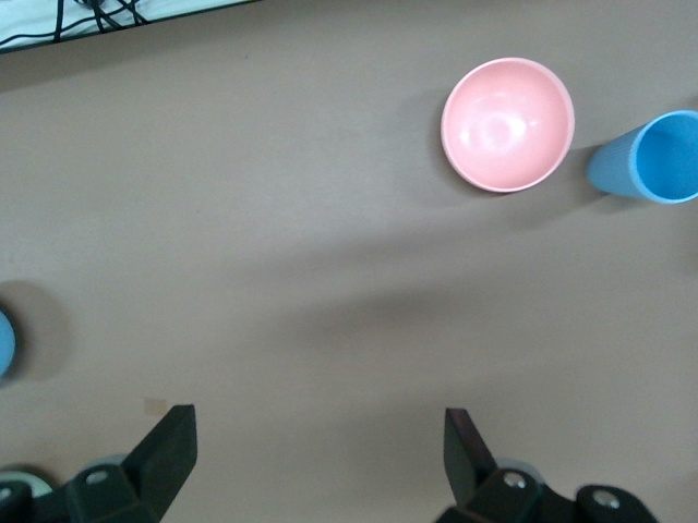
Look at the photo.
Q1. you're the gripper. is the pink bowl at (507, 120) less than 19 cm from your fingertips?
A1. No

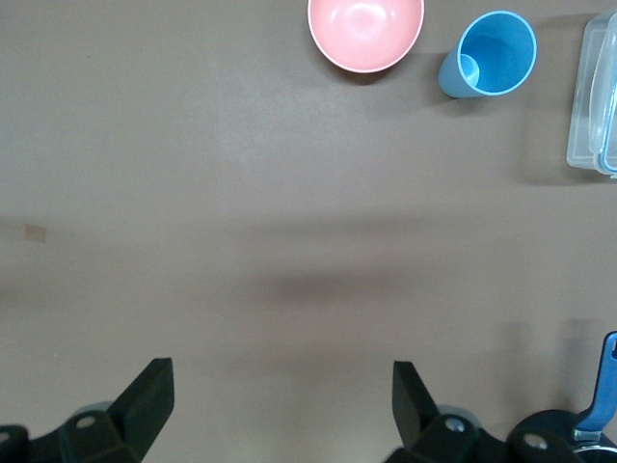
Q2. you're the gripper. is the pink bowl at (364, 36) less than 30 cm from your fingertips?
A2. No

